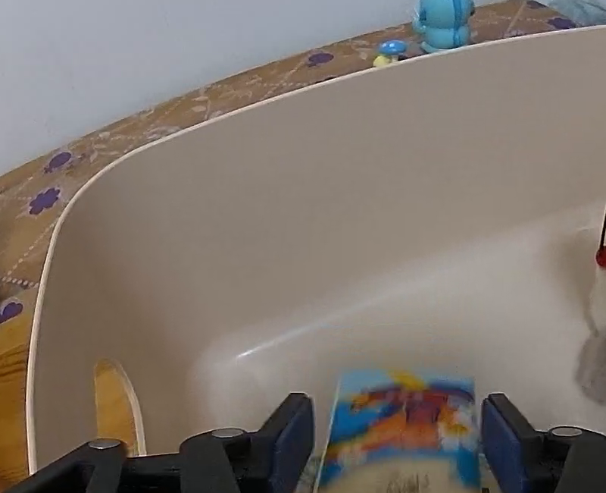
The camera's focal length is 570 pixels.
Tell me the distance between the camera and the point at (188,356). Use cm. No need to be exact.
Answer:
25
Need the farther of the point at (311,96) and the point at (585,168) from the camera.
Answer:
point at (585,168)
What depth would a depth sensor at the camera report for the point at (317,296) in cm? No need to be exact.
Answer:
26
